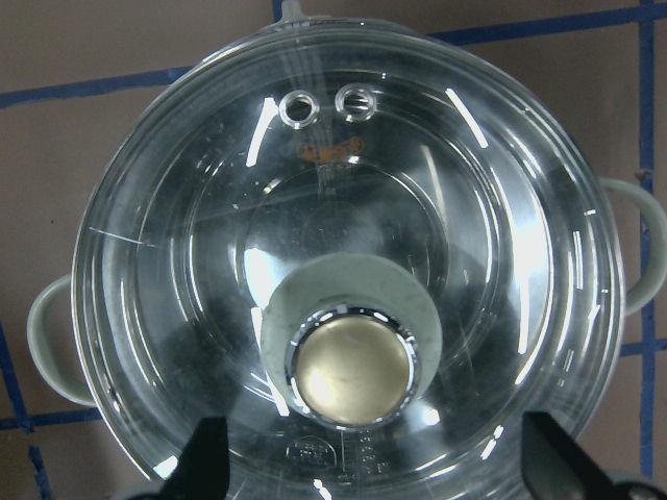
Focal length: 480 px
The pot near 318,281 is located 0.052 meters from the end effector's fingertips.
